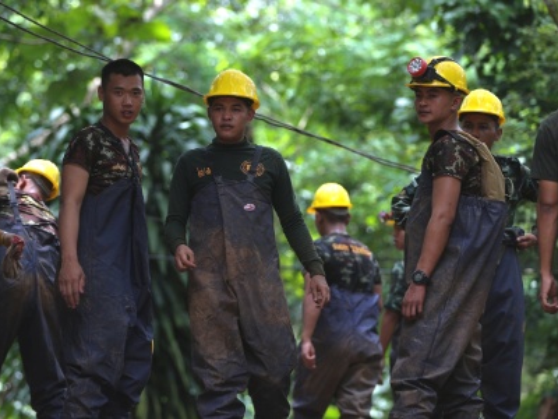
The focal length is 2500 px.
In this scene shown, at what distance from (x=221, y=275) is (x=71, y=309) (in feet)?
2.93

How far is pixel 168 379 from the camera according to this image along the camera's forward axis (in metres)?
25.1

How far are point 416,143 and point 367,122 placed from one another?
9551mm

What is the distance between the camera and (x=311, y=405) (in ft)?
63.4

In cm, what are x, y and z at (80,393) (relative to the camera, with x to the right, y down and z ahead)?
(-106, 97, 1328)

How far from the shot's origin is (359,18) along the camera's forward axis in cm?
4659

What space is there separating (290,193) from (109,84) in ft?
4.06

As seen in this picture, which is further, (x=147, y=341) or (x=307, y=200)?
(x=307, y=200)

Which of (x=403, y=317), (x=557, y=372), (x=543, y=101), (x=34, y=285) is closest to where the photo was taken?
(x=403, y=317)

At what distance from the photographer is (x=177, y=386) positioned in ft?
82.8

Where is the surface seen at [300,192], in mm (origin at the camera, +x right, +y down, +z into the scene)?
(375, -302, 43385)

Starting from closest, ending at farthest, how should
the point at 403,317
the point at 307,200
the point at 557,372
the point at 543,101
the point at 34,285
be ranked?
the point at 403,317 < the point at 34,285 < the point at 543,101 < the point at 557,372 < the point at 307,200

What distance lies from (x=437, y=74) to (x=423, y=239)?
95cm

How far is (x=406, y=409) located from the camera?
13042 millimetres

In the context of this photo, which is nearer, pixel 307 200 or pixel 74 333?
pixel 74 333

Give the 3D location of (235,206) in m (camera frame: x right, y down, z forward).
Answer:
(-0.25, -0.02, 14.04)

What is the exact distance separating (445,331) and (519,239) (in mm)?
2499

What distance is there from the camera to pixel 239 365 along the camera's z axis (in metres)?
13.7

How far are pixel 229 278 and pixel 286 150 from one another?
3223 centimetres

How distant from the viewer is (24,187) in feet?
58.5

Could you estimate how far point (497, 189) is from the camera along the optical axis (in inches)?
546

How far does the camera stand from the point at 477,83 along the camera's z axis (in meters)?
29.0

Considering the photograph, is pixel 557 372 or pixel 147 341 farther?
pixel 557 372
